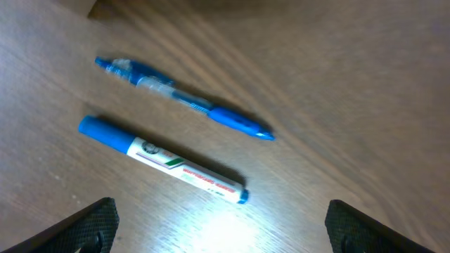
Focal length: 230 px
### In the camera on the hand, the pen at (143, 76) is how much up or down from the gripper center line, in cm? Round it. Return JSON. Use signs: + is down.
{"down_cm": -4}

### Please check if the fingers are aligned to the marker at (129, 144) within 3.8 centimetres. Return JSON.
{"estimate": false}

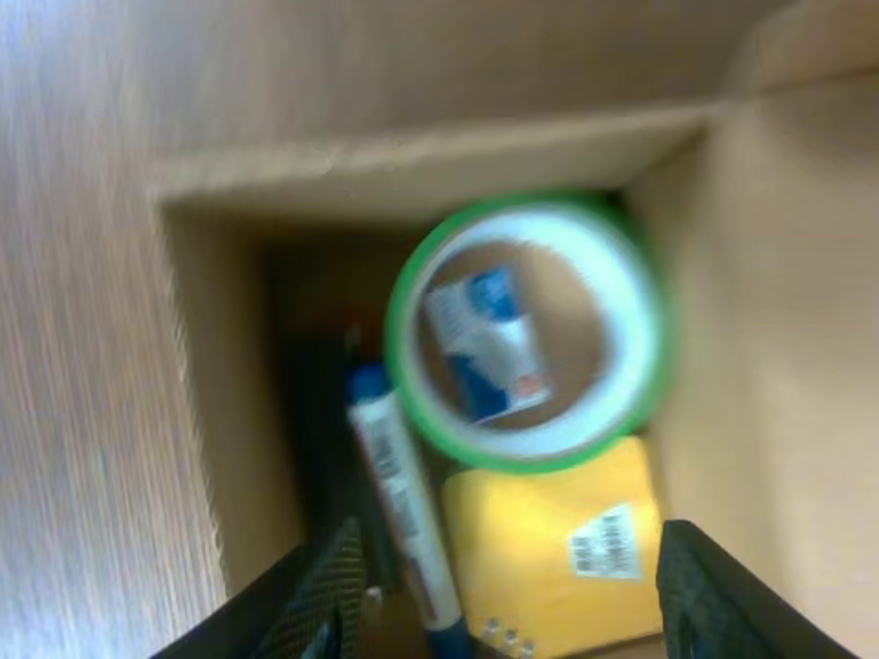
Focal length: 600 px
### In the camera on the hand, the green-rimmed tape roll at (564, 222) is how much up or down from the gripper center line, in cm? Round it. Return JSON. Use signs: + is down.
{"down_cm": -2}

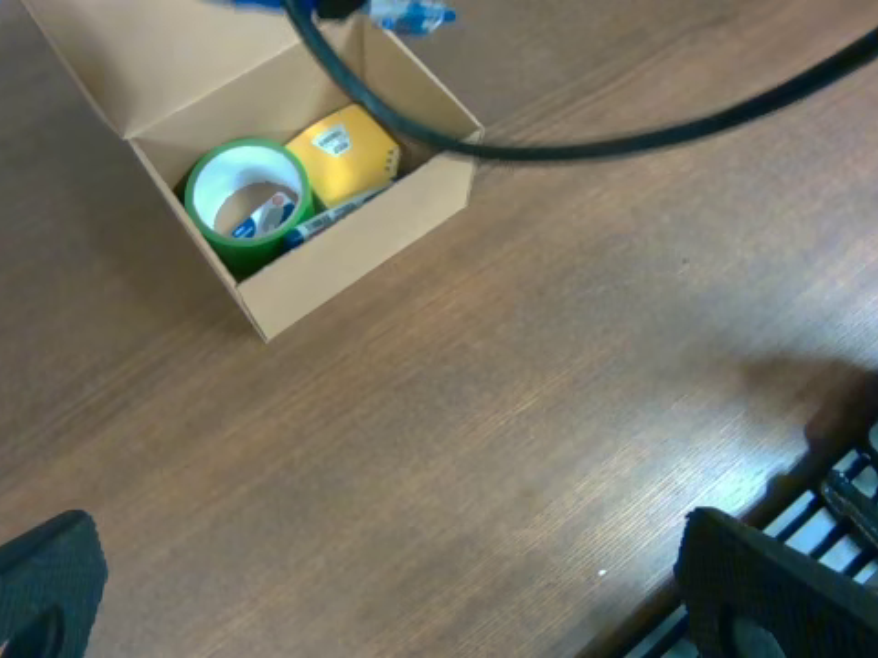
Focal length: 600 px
### In the camera on the hand, the lid at (150, 52) is how much up or down from the gripper center line, in cm? Round it. Return JSON. Count down as positive.
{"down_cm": -7}

